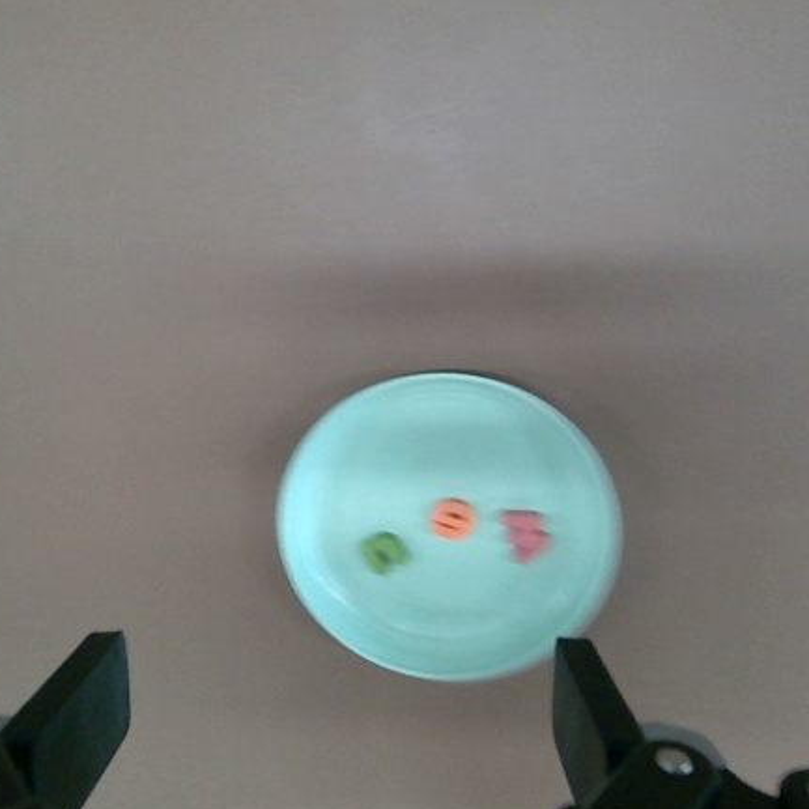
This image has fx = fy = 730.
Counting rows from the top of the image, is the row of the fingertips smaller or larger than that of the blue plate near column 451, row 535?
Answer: The row number is larger for the fingertips.
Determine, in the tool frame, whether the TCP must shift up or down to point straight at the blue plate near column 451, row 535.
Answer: Go down.
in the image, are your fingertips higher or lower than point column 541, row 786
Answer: In the image, the fingertips appear higher than point column 541, row 786.
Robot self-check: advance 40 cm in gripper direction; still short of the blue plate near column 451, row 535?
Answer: no
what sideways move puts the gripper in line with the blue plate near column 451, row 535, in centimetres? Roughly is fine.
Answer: 5 cm right, roughly.
